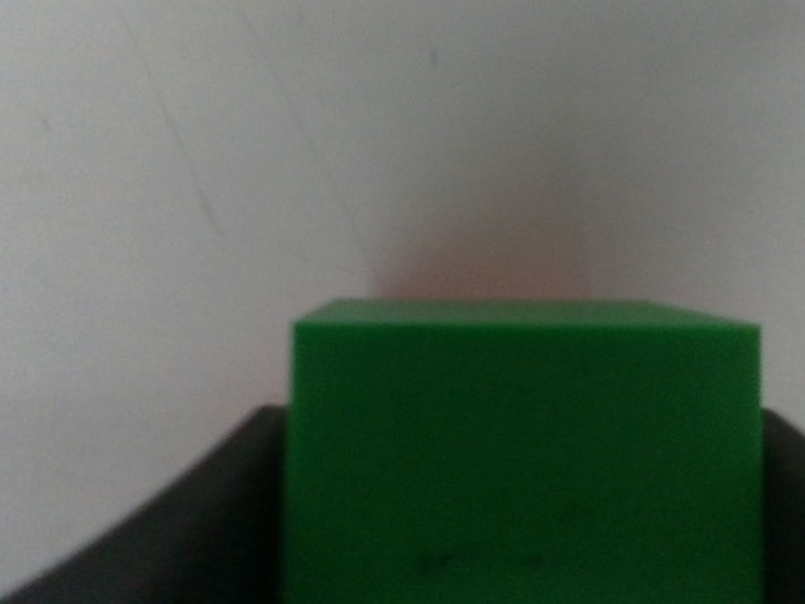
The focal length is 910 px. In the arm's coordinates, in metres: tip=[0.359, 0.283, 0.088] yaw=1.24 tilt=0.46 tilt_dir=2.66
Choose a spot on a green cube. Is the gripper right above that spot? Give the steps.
Green cube: pixel (526, 433)
Going straight down, the gripper lands at: (499, 491)
Gap right in the picture ~ 0.000 m
Gap up in the picture ~ 0.010 m
Picture right, in the arm's axes = (cos(yaw), sin(yaw)) = (cos(1.24), sin(1.24)) = (0.325, 0.946)
Picture up, in the arm's axes = (-sin(yaw), cos(yaw)) = (-0.946, 0.325)
Move = gap right * picture right + gap up * picture up = 0.000 * (0.325, 0.946) + 0.010 * (-0.946, 0.325) = (-0.009, 0.003) m
Target = tip + move = (0.359, 0.283) + (-0.009, 0.003) = (0.350, 0.286) m
Length of the move = sqrt((-0.009)**2 + 0.003**2) = 0.009 m
Lined up (within 0.02 m)? 0.009 < 0.02, so yes
